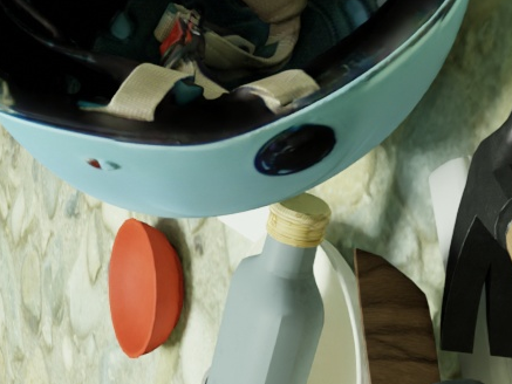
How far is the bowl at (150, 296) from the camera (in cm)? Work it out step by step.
Endpoints: (136, 219), (136, 358)
True span: about 12.1 cm
Apparent span = 358 - 219 = 139 px
Focal length: about 1080 px
Distance = focal length * true span / apparent span = 1080 * 12.1 / 139 = 94.0 cm
